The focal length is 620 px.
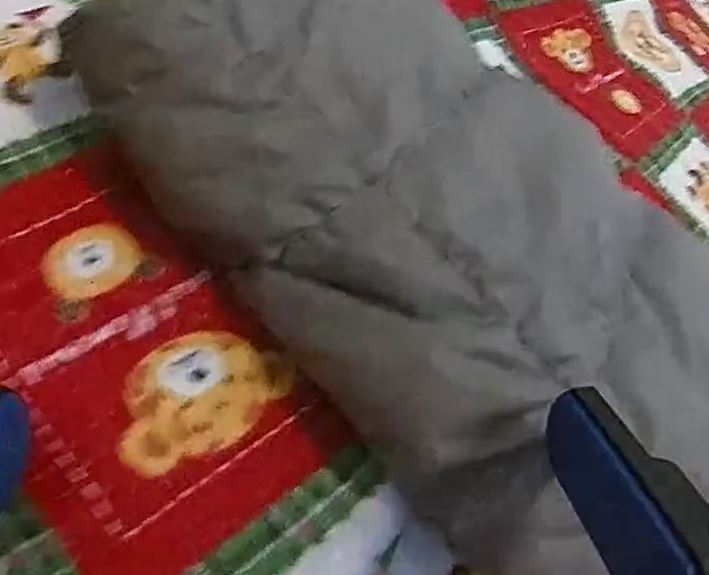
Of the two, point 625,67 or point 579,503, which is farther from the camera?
point 625,67

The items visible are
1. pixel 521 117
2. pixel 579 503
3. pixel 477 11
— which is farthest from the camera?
pixel 477 11

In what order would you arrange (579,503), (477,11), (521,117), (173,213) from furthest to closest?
(477,11) > (521,117) > (173,213) > (579,503)

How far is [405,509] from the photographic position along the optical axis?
131 millimetres

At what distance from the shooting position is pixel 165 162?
0.424 feet

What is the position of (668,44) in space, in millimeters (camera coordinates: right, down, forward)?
(208, -148, 345)

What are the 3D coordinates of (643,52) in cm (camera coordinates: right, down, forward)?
(17.5, -13.2, 32.0)

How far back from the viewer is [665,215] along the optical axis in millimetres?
195

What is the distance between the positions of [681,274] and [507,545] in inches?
4.21

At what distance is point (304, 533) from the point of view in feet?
0.395

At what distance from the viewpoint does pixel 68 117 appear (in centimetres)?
14.7

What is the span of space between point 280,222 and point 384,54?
0.184 ft

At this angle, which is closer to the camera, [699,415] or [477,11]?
[699,415]

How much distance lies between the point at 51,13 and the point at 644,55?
1.030 feet

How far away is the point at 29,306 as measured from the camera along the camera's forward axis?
0.120 meters

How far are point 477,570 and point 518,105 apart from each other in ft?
0.420

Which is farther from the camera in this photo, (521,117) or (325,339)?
(521,117)

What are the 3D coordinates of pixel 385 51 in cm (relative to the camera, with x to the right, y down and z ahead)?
(0.9, -6.0, 15.0)

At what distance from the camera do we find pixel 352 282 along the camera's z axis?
126mm

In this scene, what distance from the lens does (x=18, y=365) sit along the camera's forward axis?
4.45 inches

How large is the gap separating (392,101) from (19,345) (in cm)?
10.0

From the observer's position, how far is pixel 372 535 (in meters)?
0.125
